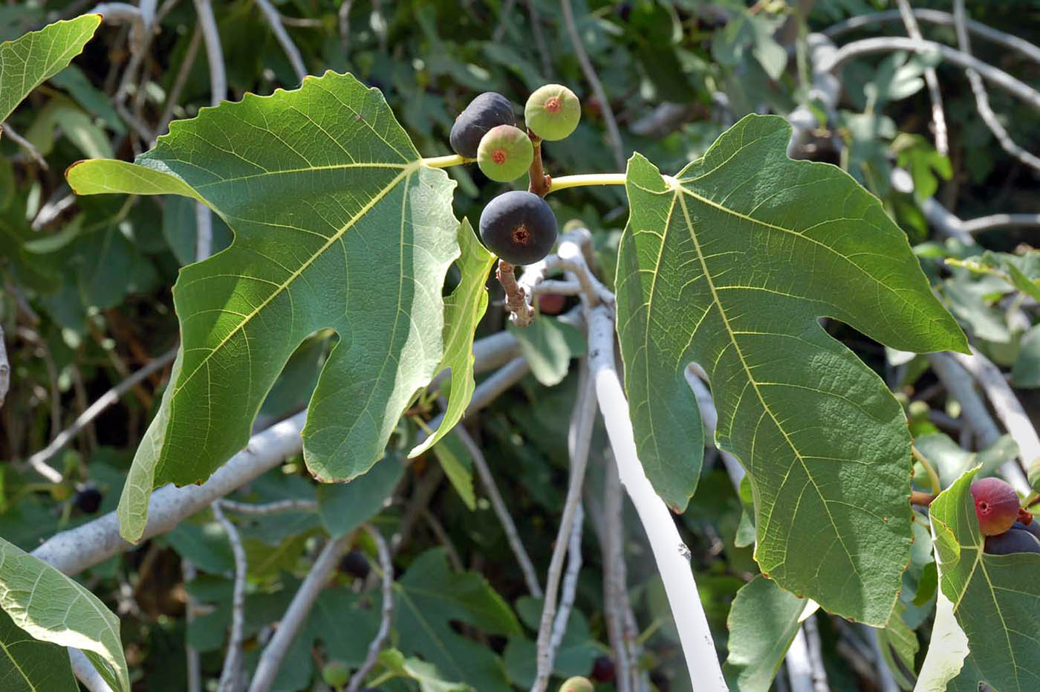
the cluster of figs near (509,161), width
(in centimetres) approximately 4.9 cm
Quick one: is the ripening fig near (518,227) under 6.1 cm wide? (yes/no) yes
